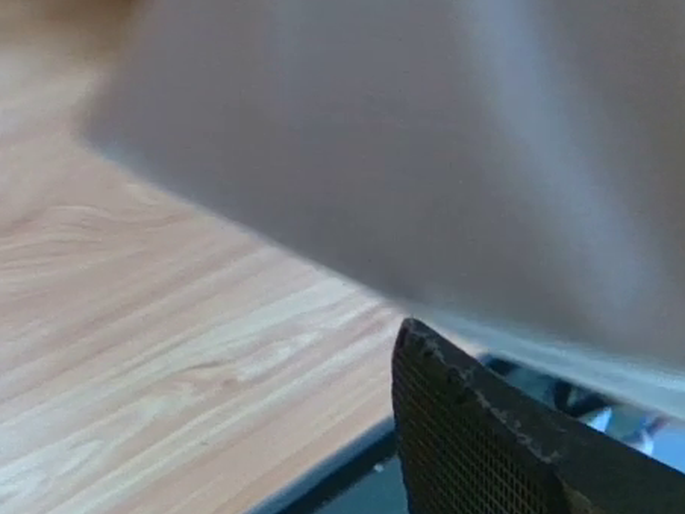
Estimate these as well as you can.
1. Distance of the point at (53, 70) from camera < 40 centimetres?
yes
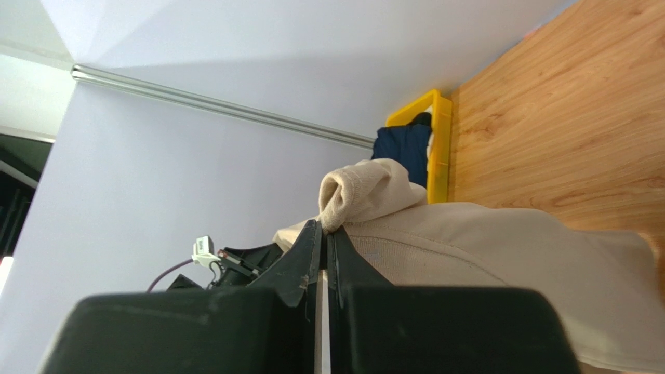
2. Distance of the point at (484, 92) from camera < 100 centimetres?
yes
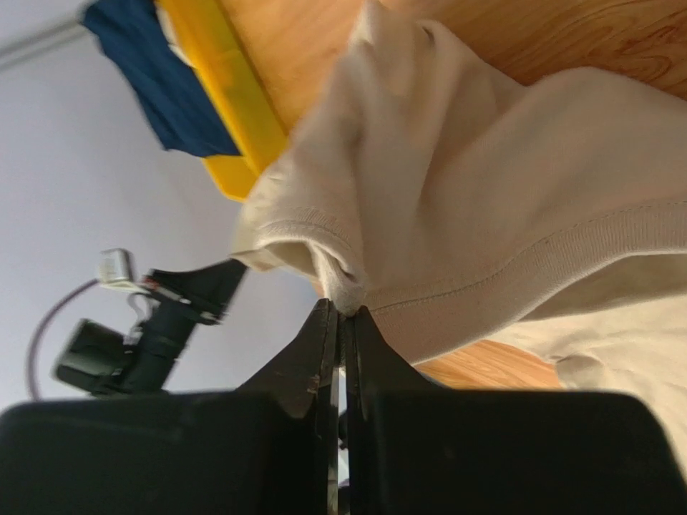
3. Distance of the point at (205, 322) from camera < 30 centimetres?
no
